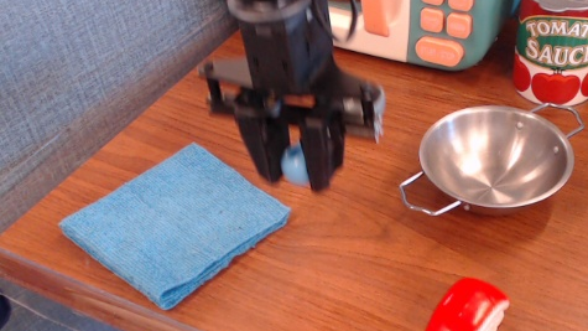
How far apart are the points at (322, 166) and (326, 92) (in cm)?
4.6
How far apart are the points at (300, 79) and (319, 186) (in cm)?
6.8
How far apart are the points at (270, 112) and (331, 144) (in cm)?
4.0
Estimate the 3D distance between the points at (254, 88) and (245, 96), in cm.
0.6
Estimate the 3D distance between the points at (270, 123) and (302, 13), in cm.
7.8
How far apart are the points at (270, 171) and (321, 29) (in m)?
0.086
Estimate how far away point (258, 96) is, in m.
0.405
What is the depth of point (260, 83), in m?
0.386
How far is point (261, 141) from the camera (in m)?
0.411
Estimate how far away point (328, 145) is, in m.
0.396
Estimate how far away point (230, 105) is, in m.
0.413
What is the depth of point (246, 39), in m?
0.369
